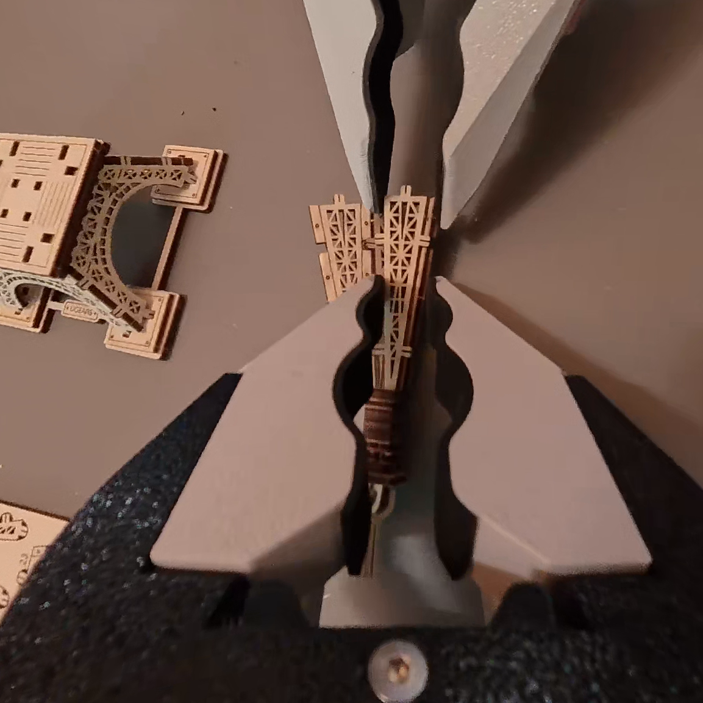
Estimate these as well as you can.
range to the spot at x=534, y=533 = 2.6 in.
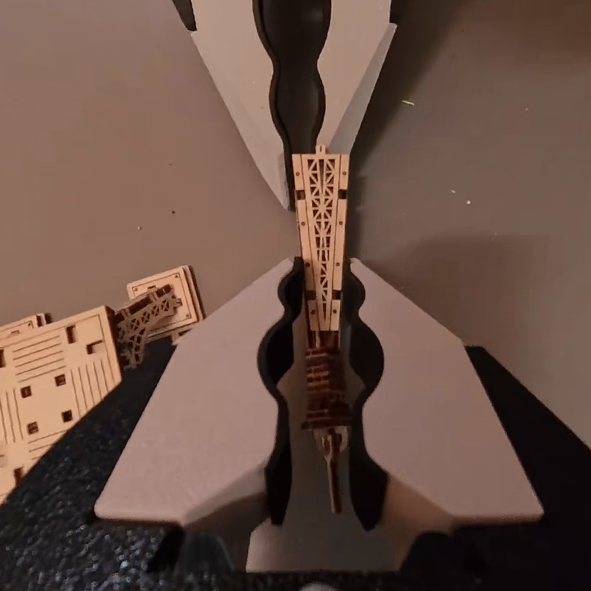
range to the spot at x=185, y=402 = 3.3 in.
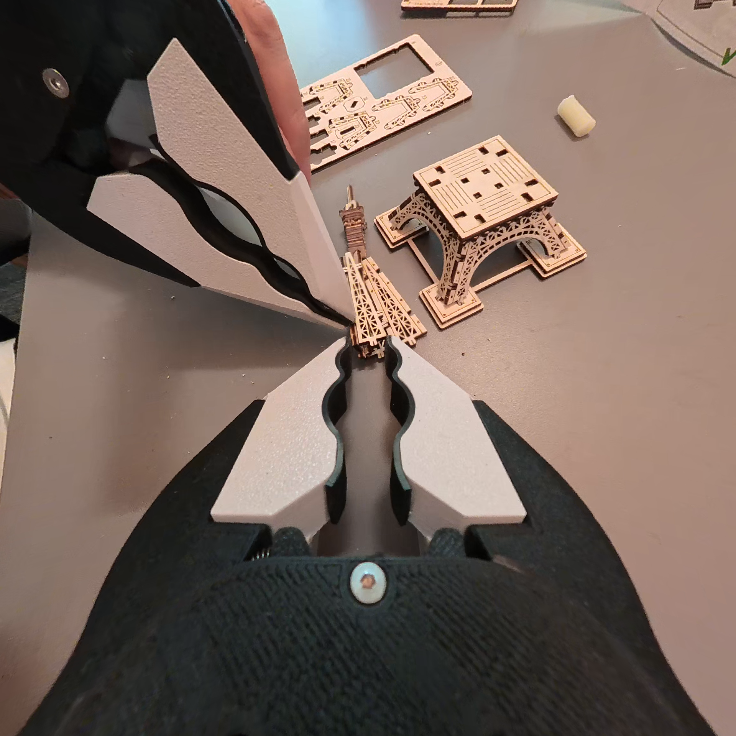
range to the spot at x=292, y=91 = 4.7 in.
